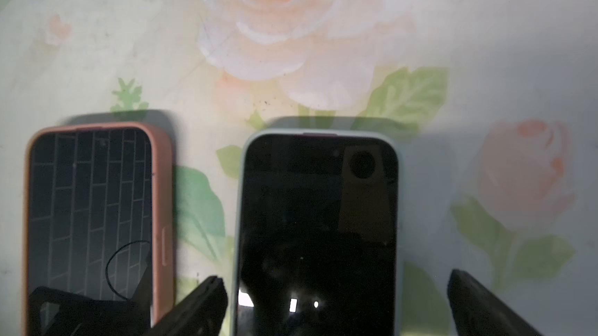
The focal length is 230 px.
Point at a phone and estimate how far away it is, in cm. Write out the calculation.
Position in the image: (317, 281)
Edge pixels: (236, 239), (397, 241)
Apparent size = √((397 - 236)² + (241 - 239)²) = 161 px
Real size ≈ 6.8 cm
Distance = focal length × real size / apparent size = 230 × 6.8 / 161 = 9.7 cm
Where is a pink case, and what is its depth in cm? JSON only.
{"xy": [161, 146], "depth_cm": 11.5}
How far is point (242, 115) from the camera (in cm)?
12.2
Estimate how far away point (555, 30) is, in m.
0.11
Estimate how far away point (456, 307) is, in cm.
8.7
